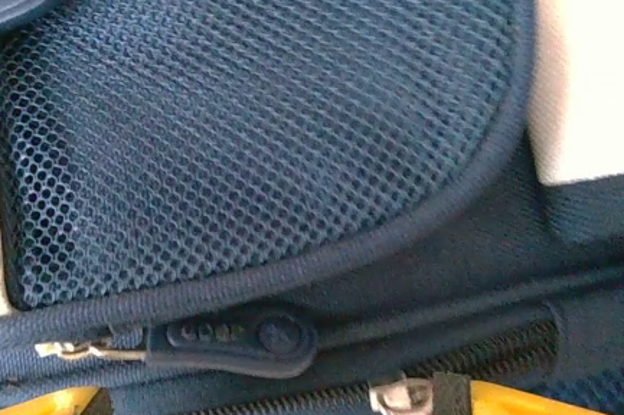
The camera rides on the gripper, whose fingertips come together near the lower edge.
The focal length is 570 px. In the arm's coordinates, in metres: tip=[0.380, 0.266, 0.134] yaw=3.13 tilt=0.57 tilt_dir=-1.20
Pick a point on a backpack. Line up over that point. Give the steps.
Backpack: pixel (244, 143)
Going straight down, the gripper lands at: (295, 385)
Gap right in the image ≈ -0.005 m
Gap up in the image ≈ 0.045 m
Image right, in the arm's axes = (cos(yaw), sin(yaw)) = (cos(3.13), sin(3.13)) = (-1.000, 0.012)
Image up, in the arm's axes = (-sin(yaw), cos(yaw)) = (-0.012, -1.000)
Move = gap right × image right + gap up × image up = -0.005 × (-1.000, 0.012) + 0.045 × (-0.012, -1.000) = (0.004, -0.045) m
New position = tip + move = (0.380, 0.266) + (0.004, -0.045) = (0.384, 0.221) m
Length of the move = √(0.004² + (-0.045)²) = 0.045 m
Lined up before the move (within 0.02 m)? 0.045 ≥ 0.02, so no
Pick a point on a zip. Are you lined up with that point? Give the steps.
Zip: pixel (522, 352)
Going straight down, the gripper lands at: (295, 385)
Gap right in the image ≈ 0.043 m
Gap up in the image ≈ 0.006 m
Image right, in the arm's axes = (cos(yaw), sin(yaw)) = (cos(3.13), sin(3.13)) = (-1.000, 0.012)
Image up, in the arm's axes = (-sin(yaw), cos(yaw)) = (-0.012, -1.000)
Move = gap right × image right + gap up × image up = 0.043 × (-1.000, 0.012) + 0.006 × (-0.012, -1.000) = (-0.043, -0.005) m
New position = tip + move = (0.380, 0.266) + (-0.043, -0.005) = (0.337, 0.261) m
Length of the move = √((-0.043)² + (-0.005)²) = 0.043 m
Lined up (within 0.02 m)? 0.043 ≥ 0.02, so no
